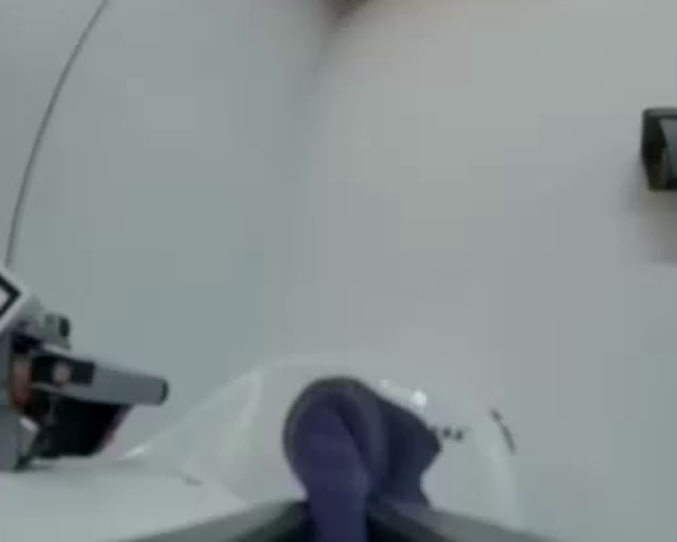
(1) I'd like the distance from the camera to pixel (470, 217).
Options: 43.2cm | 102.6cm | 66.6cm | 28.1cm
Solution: 66.6cm
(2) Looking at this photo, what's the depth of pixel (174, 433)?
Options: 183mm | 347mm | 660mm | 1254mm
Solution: 347mm
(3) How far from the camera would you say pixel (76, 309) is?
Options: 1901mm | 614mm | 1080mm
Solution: 614mm
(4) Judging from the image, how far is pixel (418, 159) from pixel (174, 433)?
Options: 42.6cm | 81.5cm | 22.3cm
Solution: 81.5cm
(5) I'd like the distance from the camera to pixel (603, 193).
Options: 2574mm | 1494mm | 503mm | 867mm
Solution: 503mm
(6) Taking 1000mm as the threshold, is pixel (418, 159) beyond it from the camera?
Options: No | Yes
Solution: No
